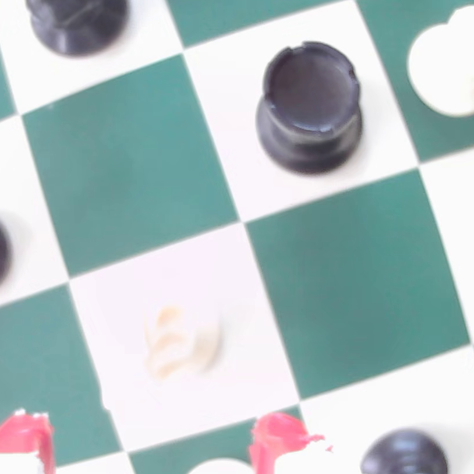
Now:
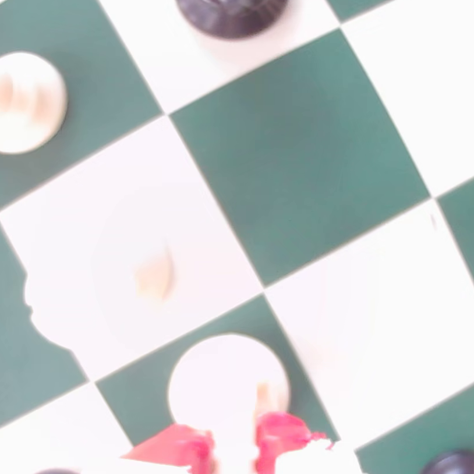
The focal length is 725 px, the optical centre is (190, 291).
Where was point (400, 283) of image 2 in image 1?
out of view
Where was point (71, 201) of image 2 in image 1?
out of view
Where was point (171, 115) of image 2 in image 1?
out of view
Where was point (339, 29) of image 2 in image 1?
out of view
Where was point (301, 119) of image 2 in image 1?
out of view
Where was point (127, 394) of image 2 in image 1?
out of view
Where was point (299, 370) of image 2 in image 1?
out of view
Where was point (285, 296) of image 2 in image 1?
out of view
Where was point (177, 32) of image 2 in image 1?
out of view
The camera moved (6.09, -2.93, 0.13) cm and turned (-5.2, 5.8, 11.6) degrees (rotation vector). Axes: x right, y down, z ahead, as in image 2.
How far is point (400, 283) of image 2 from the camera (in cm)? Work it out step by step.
Match in image 1: out of view, so can't triangulate
Estimated depth ≈ 13.3 cm
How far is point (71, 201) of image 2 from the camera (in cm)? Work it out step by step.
Match in image 1: out of view, so can't triangulate
Estimated depth ≈ 13.3 cm
